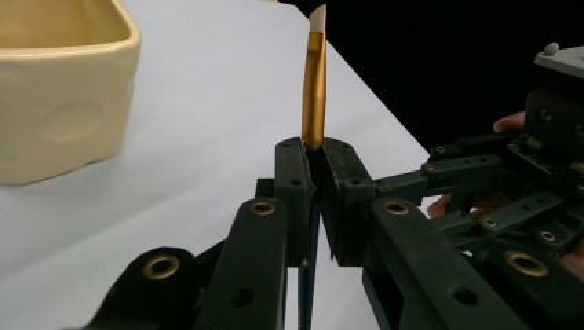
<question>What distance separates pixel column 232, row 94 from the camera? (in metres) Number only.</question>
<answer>0.336</answer>
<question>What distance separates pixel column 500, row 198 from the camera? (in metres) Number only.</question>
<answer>0.198</answer>
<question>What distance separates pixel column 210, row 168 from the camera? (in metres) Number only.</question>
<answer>0.270</answer>
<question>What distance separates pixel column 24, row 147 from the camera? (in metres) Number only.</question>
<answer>0.159</answer>
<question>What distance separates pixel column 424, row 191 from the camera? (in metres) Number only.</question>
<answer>0.182</answer>
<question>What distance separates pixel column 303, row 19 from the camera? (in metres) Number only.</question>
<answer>0.533</answer>
